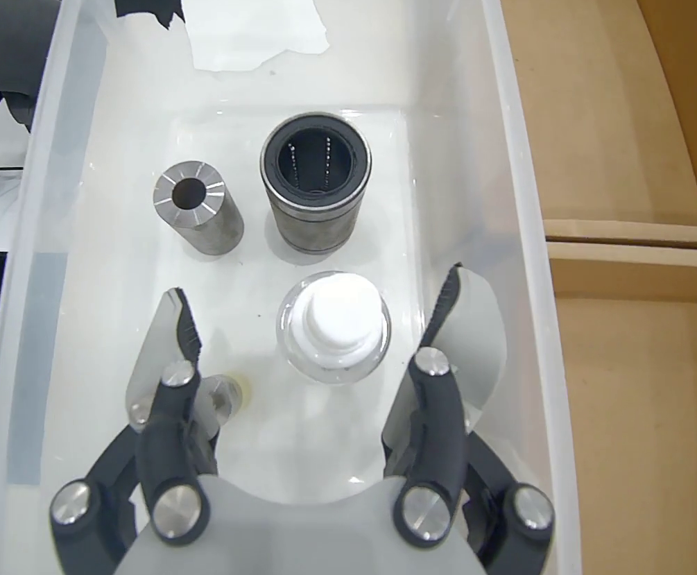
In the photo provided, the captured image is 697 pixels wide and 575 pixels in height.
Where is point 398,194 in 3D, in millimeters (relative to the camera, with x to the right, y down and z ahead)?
(33, -63, 226)

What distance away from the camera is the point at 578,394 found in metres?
0.21

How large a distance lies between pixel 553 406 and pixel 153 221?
0.23m

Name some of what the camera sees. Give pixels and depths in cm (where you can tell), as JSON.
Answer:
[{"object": "black cylinder", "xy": [315, 182], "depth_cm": 18.4}, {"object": "clear bin", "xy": [511, 139]}, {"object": "smaller grey metal sleeve", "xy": [197, 208], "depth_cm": 16.2}, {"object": "small stub", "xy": [229, 392]}]

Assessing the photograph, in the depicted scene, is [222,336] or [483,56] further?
[222,336]

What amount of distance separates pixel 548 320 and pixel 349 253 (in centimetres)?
12.6

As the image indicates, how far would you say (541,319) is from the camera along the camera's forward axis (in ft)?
0.39

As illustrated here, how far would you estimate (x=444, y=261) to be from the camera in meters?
0.20

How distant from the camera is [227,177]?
219 millimetres

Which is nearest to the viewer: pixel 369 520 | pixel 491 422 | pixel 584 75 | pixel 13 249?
pixel 369 520

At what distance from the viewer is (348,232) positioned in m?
0.20

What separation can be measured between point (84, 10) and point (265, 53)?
9.1 centimetres

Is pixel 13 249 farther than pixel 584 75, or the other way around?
pixel 584 75

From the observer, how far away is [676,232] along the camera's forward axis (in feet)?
0.53

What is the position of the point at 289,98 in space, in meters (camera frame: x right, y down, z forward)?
(-0.041, -0.130, 0.221)

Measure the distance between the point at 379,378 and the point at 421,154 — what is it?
149 millimetres

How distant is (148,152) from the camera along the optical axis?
21.6 cm

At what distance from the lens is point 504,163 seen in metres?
0.13
